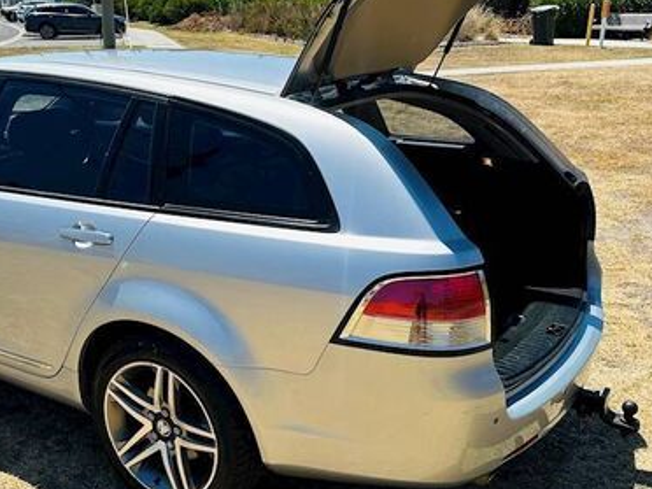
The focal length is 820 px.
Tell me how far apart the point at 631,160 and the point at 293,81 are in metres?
7.18

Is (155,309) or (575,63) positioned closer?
(155,309)

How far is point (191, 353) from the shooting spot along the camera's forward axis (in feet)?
8.73

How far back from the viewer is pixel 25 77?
3.21 m

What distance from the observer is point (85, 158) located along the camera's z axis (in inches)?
116

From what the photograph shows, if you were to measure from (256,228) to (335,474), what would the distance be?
31.5 inches

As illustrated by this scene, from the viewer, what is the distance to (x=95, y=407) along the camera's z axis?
9.72 feet

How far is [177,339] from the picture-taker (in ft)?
8.77

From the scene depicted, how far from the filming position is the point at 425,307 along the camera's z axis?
7.79 feet

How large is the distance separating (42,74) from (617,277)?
394 centimetres

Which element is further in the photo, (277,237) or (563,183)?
(563,183)

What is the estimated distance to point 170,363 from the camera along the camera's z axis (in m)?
2.68

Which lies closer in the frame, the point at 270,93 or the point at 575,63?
the point at 270,93

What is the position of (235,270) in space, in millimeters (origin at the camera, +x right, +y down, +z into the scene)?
(-277, 80, 2510)

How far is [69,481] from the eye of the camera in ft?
10.1

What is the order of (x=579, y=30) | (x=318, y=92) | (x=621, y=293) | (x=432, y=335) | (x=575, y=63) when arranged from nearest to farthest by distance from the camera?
(x=432, y=335), (x=318, y=92), (x=621, y=293), (x=575, y=63), (x=579, y=30)

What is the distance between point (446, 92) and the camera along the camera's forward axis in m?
3.42

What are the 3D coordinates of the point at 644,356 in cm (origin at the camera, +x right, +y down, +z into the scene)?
(160, 57, 440)

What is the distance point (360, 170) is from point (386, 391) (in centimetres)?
66

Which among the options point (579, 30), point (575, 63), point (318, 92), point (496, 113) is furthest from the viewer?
point (579, 30)

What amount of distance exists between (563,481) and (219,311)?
1.61m

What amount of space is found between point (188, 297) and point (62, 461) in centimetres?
111

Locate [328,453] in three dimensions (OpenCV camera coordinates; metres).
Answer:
(0.01, 0.64, 2.54)
